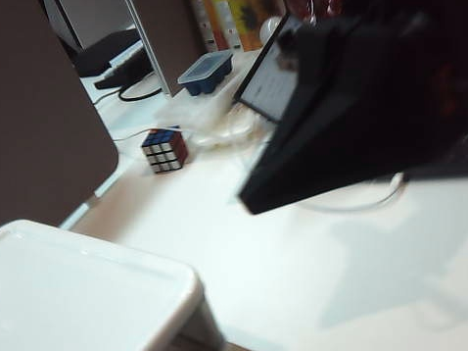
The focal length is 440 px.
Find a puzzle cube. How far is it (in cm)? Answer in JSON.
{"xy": [164, 149], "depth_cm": 74.9}
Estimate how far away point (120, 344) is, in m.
0.189
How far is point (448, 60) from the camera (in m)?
0.163
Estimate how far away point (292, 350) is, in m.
0.449
